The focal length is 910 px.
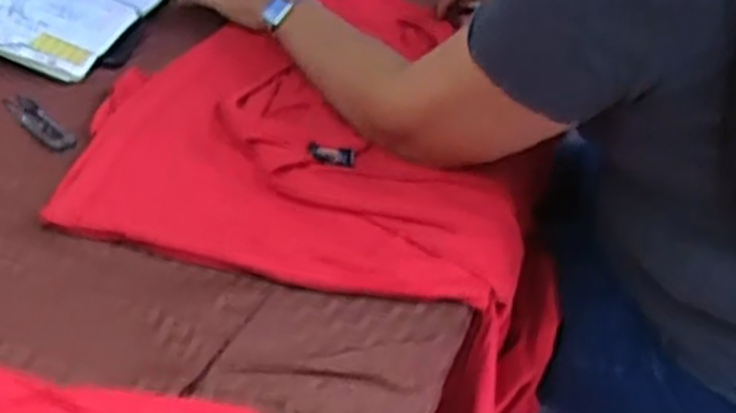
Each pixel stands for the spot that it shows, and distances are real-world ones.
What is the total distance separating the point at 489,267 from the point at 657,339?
186 millimetres

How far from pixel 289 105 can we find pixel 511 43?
0.282 m

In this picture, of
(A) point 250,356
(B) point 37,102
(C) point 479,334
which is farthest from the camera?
(B) point 37,102

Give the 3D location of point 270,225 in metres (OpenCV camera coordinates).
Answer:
(-0.072, 0.014, 0.684)

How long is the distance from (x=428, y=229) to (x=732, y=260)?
22.5cm

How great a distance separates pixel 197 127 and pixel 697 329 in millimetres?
435

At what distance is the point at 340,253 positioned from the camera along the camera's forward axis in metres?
0.667

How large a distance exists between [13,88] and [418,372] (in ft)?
1.534

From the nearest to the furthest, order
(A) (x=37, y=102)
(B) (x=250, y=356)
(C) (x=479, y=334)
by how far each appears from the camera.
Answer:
(B) (x=250, y=356) < (C) (x=479, y=334) < (A) (x=37, y=102)

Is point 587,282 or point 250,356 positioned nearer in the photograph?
point 250,356

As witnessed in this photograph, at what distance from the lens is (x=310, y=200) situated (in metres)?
0.713

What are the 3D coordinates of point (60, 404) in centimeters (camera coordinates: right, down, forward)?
(-15.1, 9.7, 45.9)

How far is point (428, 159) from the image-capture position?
29.07 inches

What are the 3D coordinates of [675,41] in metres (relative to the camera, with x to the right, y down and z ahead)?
(0.195, -0.105, 0.564)

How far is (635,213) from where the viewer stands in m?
0.758

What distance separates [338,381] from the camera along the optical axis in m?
0.581

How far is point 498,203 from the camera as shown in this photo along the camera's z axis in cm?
72.8

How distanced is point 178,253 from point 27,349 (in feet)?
0.394

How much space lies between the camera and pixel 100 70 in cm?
84.8

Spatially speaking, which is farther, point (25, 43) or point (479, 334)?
point (25, 43)

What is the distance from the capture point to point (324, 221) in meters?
0.695

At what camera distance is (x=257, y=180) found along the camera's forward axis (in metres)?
0.719

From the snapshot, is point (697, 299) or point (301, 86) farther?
point (301, 86)
